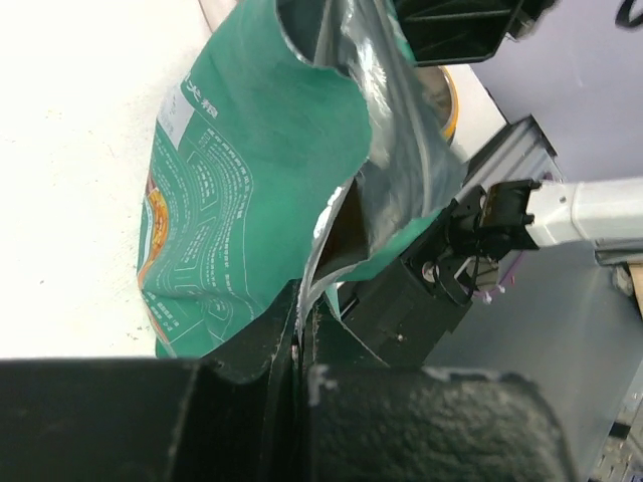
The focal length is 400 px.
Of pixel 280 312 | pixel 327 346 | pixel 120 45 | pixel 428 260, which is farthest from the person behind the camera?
pixel 428 260

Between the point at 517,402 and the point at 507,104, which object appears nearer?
the point at 517,402

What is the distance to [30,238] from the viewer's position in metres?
0.383

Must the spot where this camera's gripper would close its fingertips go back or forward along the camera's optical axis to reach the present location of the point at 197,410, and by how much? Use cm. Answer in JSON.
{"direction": "back", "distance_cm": 11.5}

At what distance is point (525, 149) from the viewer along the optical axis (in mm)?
705

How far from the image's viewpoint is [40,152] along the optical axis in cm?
39.7

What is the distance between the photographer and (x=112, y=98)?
0.432 meters

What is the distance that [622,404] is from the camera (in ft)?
2.367

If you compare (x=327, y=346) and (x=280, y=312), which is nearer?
(x=327, y=346)

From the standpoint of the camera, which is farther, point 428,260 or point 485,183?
point 485,183

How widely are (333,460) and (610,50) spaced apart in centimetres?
75.5

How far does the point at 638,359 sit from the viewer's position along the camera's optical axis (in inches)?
29.86

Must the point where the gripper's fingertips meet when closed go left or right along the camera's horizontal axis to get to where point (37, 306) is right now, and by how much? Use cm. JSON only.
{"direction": "left", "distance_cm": 26.7}

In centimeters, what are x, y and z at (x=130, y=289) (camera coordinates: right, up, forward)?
(-19.8, -4.6, 41.1)

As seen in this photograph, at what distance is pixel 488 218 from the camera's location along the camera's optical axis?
1.612 ft

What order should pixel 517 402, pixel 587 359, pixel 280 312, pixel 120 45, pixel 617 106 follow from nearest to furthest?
pixel 517 402
pixel 280 312
pixel 120 45
pixel 617 106
pixel 587 359

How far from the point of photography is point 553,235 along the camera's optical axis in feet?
1.468

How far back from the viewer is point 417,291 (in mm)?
560

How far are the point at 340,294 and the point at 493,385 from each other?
0.487 metres

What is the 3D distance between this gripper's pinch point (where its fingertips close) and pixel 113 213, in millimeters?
346

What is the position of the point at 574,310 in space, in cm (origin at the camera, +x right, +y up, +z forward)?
(45.9, -11.7, 70.3)

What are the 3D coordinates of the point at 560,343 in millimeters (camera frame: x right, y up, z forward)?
(417, -170, 677)

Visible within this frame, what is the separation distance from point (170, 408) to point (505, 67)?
80.8 cm

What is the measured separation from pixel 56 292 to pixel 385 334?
38.3cm

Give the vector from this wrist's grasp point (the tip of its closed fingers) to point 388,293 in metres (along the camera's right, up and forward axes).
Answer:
(0.100, -0.049, 0.393)

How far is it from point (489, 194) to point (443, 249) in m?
0.108

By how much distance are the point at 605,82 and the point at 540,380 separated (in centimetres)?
48.2
